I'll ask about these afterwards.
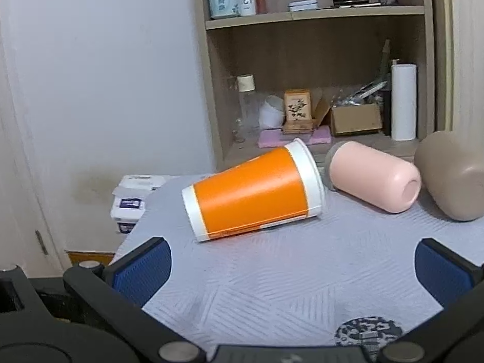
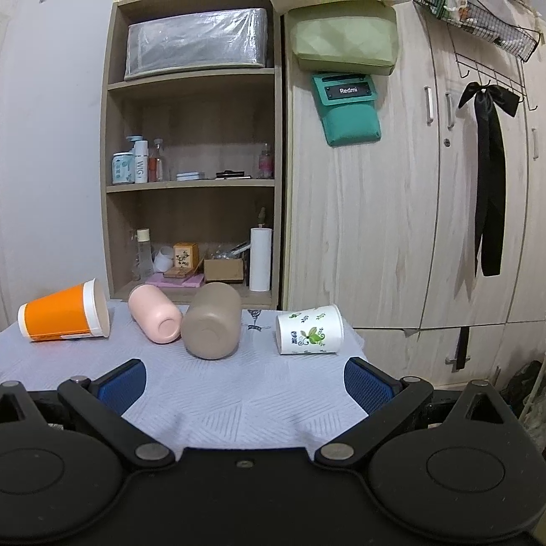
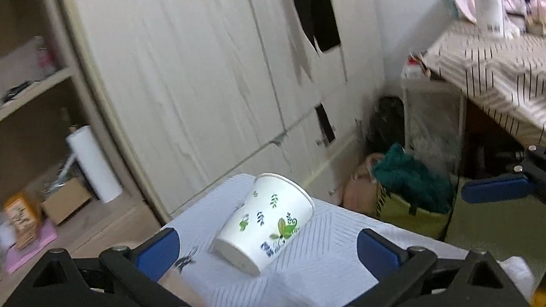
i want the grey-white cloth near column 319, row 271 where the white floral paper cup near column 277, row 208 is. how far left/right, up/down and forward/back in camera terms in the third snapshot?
left 38 mm, up 59 mm, forward 8 mm
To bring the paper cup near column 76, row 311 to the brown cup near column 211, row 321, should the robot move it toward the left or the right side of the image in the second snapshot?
right
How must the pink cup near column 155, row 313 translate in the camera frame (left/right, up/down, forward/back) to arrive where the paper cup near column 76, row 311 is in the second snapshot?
left 116 mm, up 2 mm, back 22 mm
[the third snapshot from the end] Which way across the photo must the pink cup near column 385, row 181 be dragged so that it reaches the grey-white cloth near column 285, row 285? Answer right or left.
left
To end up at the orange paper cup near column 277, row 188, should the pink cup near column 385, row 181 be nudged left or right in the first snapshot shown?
left
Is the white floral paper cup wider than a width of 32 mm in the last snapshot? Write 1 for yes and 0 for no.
1
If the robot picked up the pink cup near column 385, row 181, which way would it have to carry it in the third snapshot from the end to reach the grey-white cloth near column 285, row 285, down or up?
down
